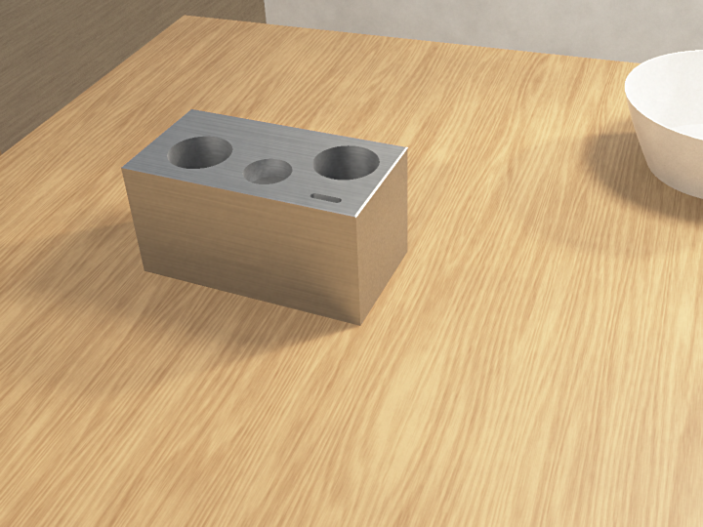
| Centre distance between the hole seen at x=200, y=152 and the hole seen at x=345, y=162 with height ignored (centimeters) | 7.9 |
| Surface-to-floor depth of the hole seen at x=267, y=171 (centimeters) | 1.1 |
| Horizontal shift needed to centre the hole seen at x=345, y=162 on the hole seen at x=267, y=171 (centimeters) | 4.0 |
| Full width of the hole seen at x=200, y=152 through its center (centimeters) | 3.5 |
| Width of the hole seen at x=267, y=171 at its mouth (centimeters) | 2.5 |
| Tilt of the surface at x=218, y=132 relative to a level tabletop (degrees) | 1 |
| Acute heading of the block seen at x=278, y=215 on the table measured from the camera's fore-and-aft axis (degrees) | 65 |
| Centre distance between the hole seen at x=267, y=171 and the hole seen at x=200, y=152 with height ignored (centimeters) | 4.3 |
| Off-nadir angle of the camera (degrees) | 53 |
